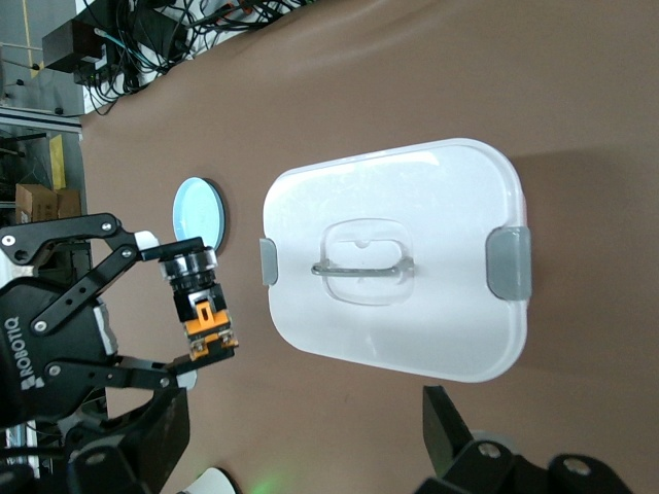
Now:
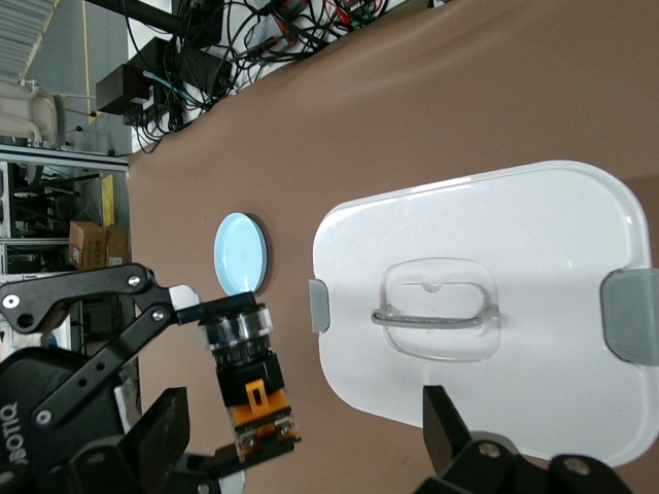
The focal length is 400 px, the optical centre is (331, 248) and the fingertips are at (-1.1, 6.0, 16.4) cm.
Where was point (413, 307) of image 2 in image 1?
[347, 260]
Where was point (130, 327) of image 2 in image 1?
[104, 262]
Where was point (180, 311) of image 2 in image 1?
[144, 251]
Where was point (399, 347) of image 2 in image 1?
[334, 295]
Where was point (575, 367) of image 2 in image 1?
[466, 305]
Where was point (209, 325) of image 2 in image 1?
[167, 261]
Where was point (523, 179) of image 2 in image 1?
[434, 153]
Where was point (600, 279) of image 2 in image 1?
[486, 235]
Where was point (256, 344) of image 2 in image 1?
[204, 276]
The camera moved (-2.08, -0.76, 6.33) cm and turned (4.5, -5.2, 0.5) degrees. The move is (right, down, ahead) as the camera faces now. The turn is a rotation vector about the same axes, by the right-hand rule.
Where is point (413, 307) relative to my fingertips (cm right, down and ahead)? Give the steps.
Match in image 1: (347, 260)
Lens distortion: small
With the camera's turn undone = (347, 260) rotated by (-4.5, 5.2, -0.5) degrees = (384, 292)
Disparity in x = 384 - 413 = -29 px
Pixels from centre = 384 - 331 = 53 px
Depth = (focal length * move right - pixels from centre * move ahead) / disparity = (400 * (-2.08) - 53 * 6.33) / (-29) = (-832 - 335.49) / (-29) = -1167.49 / (-29) = 40.3 cm
Right of the camera = (x - centre x) * depth / focal length = (413 - 331) * 40.3 / 400 = 8.3 cm
Down from the camera = (y - centre y) * depth / focal length = (307 - 248) * 40.3 / 400 = 5.9 cm
From the fingertips = (right, down, depth) - fingertips = (8.3, 5.9, 40.3) - (-1.1, 6.0, 16.4) = (9.4, -0.1, 23.9) cm
Would closing now pinch that exact spot? no
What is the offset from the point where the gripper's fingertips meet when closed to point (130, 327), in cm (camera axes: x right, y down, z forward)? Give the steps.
Match in image 1: (104, 262)
Lens distortion: small
With the camera's turn undone = (104, 262) rotated by (-4.5, 5.2, -0.5) degrees = (149, 294)
Disparity in y = 294 - 327 = -33 px
Pixels from centre = 294 - 248 = 46 px
Depth = (focal length * move down - pixels from centre * move ahead) / disparity = (400 * (-0.76) - 46 * 6.33) / (-33) = (-304 - 291.18) / (-33) = -595.18 / (-33) = 18.0 cm
Right of the camera ~ -9.2 cm
Down from the camera ~ 3.6 cm
From the fingertips = (right, down, depth) - fingertips = (-9.2, 3.6, 18.0) - (-1.1, 6.0, 16.4) = (-8.1, -2.4, 1.6) cm
Would closing now pinch that exact spot? no
